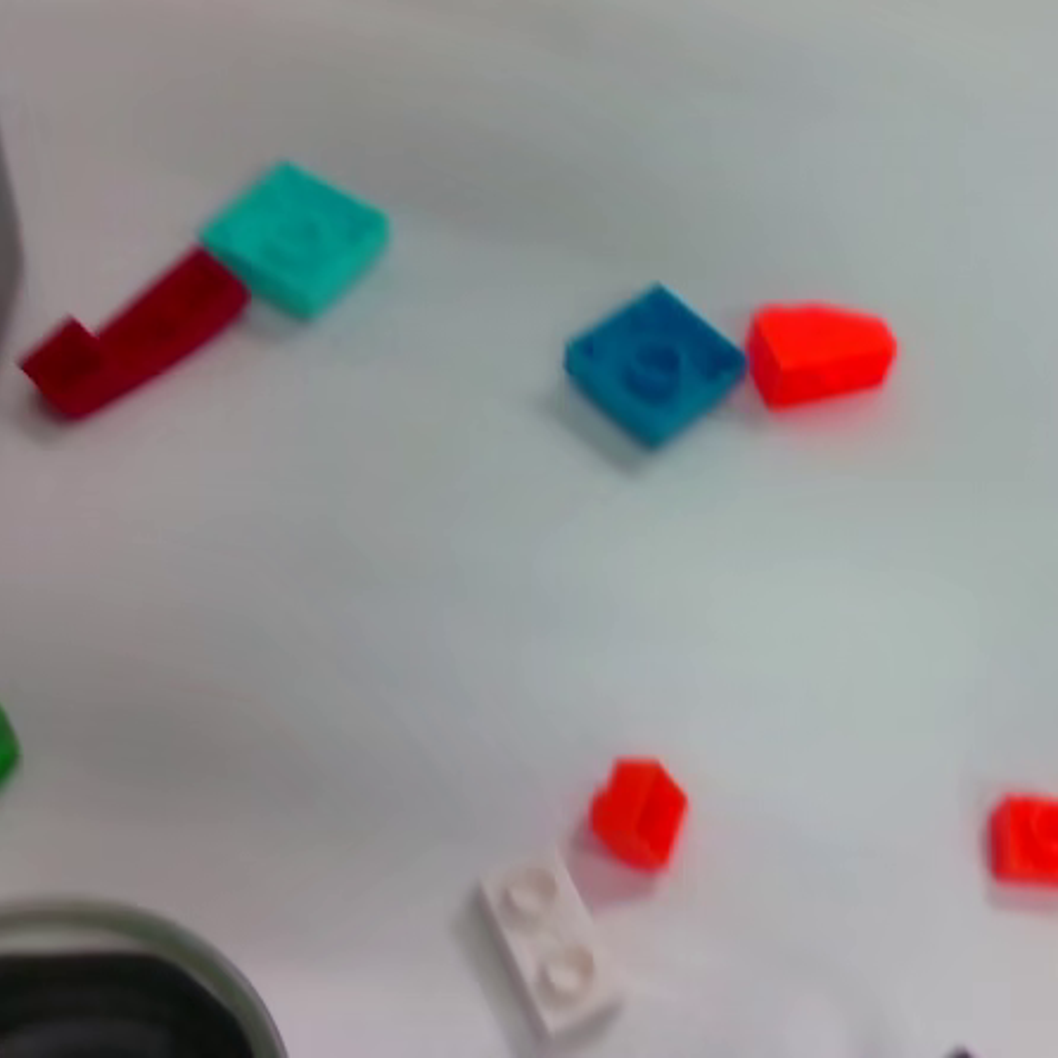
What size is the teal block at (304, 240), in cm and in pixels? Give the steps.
Real size ≈ 3.3 cm
Edges: (250, 191), (352, 283)
Apparent size = sqrt((352 - 250)^2 + (283 - 191)^2) = 137 px
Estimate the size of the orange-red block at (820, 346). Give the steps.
Real size ≈ 3.5 cm
Edges: (750, 362), (889, 332)
Apparent size = sqrt((889 - 750)^2 + (362 - 332)^2) = 142 px
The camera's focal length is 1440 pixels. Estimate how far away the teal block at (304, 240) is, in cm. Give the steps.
Depth = focal length * real size / apparent size = 1440 * 3.3 / 137 = 34.7 cm
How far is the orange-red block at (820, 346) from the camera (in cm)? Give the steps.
Depth = focal length * real size / apparent size = 1440 * 3.5 / 142 = 35.5 cm
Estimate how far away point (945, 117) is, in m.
0.43
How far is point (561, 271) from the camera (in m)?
0.37
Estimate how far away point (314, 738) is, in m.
0.28
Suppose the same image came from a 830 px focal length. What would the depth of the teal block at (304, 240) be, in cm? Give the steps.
Depth = focal length * real size / apparent size = 830 * 3.3 / 137 = 20.0 cm
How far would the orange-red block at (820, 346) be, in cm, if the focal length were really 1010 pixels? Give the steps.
Depth = focal length * real size / apparent size = 1010 * 3.5 / 142 = 24.9 cm
